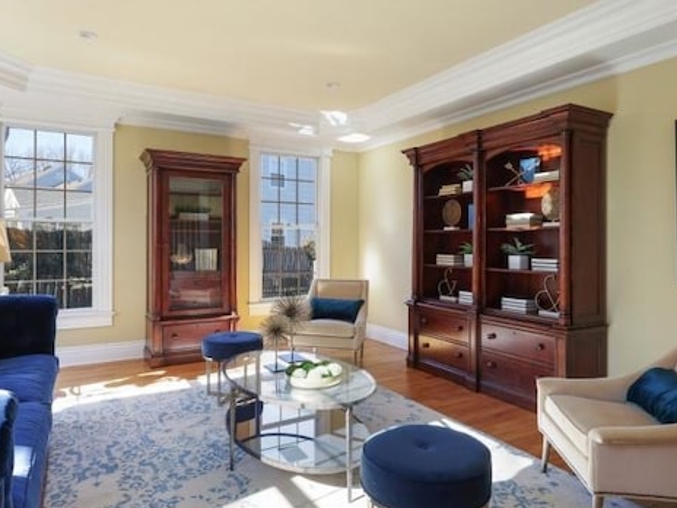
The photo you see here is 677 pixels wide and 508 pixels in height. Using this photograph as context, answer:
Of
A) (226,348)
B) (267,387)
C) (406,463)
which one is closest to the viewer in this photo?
(406,463)

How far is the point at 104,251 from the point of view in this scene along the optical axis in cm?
500

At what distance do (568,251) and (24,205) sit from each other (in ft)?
16.1

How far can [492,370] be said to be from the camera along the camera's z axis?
4.00m

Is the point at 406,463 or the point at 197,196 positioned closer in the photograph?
the point at 406,463

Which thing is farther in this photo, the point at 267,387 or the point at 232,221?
the point at 232,221

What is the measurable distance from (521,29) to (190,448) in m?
3.63

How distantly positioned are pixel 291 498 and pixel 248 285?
3600 millimetres

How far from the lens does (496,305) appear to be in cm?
422

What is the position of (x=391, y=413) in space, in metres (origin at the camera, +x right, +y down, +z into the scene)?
(0.39, 1.15, 3.52)

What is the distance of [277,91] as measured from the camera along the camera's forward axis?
487 centimetres

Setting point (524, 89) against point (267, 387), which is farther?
point (524, 89)

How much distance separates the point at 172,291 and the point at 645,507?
13.8ft

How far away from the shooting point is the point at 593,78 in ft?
12.0

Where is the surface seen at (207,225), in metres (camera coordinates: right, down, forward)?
(-1.39, -0.31, 5.17)

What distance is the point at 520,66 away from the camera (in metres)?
3.79

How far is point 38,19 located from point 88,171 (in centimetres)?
187

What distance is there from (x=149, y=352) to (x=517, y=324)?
11.6 ft

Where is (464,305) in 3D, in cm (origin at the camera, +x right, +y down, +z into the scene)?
(113, 46, 433)

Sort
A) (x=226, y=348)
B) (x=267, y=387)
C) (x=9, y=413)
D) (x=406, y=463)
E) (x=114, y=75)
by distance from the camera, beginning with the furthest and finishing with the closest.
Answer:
1. (x=114, y=75)
2. (x=226, y=348)
3. (x=267, y=387)
4. (x=406, y=463)
5. (x=9, y=413)

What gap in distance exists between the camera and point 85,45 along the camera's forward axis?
3.79 meters

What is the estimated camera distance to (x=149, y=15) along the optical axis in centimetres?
328

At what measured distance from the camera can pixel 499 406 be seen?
12.3 feet
